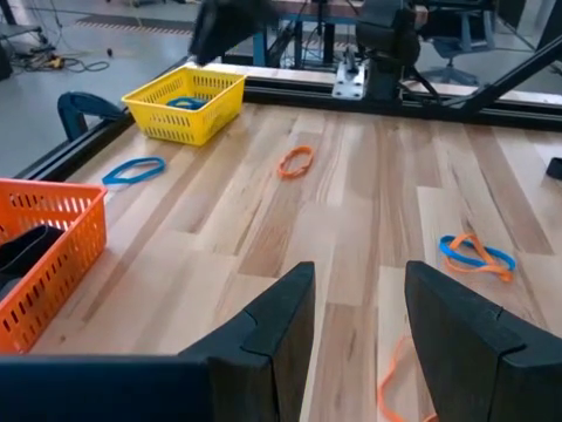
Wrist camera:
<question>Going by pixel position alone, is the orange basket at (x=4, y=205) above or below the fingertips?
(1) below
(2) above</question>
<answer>(2)</answer>
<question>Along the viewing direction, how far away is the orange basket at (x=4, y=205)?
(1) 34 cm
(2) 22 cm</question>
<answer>(1)</answer>
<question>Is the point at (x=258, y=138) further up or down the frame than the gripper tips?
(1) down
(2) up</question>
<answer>(2)</answer>
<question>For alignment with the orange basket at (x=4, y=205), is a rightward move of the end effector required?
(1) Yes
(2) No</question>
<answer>(2)</answer>
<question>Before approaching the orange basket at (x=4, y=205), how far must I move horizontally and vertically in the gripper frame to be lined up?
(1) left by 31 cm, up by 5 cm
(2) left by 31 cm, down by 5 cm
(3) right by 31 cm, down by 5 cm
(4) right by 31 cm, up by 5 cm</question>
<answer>(2)</answer>
